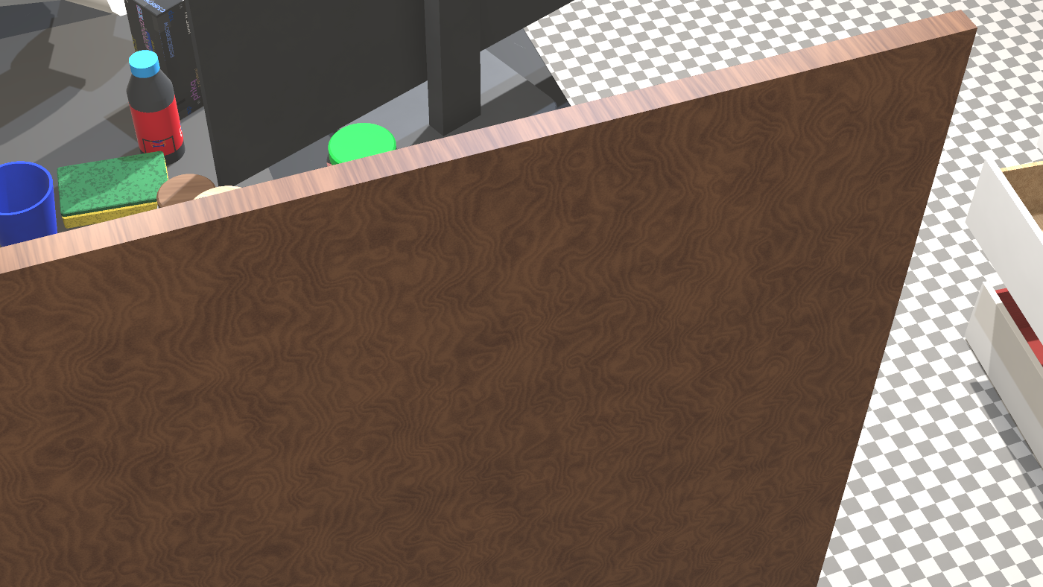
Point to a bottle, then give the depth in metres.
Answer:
(154, 108), 1.656 metres

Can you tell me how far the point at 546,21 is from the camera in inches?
134.39

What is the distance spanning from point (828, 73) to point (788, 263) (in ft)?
0.572

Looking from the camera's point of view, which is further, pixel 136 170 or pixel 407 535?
pixel 136 170

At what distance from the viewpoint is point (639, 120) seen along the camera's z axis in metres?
0.947

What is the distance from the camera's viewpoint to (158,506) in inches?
40.99

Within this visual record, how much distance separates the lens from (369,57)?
1621 millimetres

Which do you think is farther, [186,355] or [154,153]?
[154,153]

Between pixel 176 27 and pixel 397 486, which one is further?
pixel 176 27

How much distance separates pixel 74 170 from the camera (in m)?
1.676

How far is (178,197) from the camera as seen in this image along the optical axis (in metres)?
1.524

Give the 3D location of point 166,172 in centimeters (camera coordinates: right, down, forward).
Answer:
(-38.3, -13.1, 167.8)

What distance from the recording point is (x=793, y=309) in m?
1.153

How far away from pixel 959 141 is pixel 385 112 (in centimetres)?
175.0

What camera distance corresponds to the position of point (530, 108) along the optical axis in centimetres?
177.5

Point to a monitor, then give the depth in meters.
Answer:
[352,70], 1.614 meters

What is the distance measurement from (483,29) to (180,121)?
361 mm

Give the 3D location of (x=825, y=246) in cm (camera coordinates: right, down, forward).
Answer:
(21.7, -3.3, 111.1)

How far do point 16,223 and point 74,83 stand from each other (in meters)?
0.305
